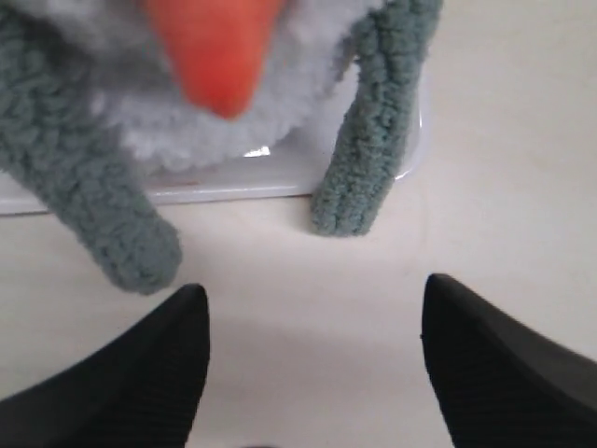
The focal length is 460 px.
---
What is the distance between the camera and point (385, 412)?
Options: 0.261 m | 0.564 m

0.261 m

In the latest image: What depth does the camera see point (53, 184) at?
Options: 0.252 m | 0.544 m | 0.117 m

0.117 m

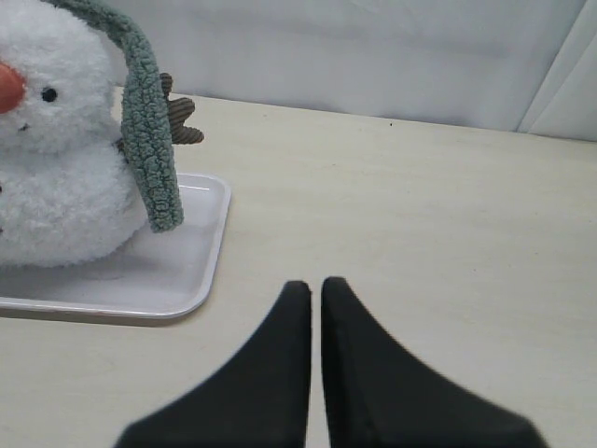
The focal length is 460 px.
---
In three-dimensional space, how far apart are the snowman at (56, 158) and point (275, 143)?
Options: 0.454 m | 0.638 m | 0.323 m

0.323 m

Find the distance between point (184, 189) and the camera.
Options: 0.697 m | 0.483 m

0.483 m

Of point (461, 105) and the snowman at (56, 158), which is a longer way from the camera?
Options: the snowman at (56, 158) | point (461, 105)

point (461, 105)

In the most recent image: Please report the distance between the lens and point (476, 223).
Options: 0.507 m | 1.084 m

0.507 m

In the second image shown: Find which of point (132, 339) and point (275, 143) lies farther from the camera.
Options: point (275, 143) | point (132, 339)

point (275, 143)

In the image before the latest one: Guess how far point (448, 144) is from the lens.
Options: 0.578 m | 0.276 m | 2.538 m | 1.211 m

0.276 m

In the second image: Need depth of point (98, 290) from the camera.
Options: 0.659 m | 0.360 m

0.360 m

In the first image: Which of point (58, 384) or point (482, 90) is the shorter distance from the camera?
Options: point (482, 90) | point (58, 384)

point (58, 384)

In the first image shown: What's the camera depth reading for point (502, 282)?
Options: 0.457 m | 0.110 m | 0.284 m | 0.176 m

0.284 m

